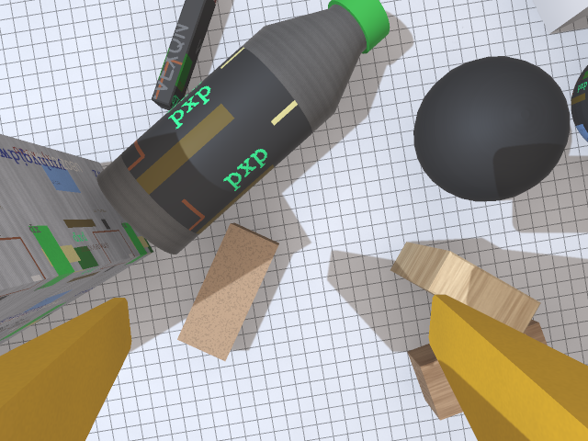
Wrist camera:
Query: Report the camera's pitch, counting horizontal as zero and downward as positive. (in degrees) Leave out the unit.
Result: 89
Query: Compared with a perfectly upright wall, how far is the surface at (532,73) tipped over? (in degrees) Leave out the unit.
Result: 51
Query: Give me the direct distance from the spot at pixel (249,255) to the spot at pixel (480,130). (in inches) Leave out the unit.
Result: 4.8
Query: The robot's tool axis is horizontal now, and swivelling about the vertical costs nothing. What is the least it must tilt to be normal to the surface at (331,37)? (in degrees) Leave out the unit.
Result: 65
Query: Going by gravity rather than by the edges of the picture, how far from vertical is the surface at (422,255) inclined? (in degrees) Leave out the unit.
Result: 0
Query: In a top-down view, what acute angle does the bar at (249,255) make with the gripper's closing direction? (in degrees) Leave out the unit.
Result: 65
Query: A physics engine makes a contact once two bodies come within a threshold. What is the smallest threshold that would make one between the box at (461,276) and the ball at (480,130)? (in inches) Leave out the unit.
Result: 1.1
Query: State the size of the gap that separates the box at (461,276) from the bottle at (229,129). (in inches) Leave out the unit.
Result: 3.0
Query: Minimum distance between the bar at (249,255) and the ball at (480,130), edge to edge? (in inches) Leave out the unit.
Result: 3.2
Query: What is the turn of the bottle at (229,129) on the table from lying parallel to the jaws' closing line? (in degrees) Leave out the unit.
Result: 42
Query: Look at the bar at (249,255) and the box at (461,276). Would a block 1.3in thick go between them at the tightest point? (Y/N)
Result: Y
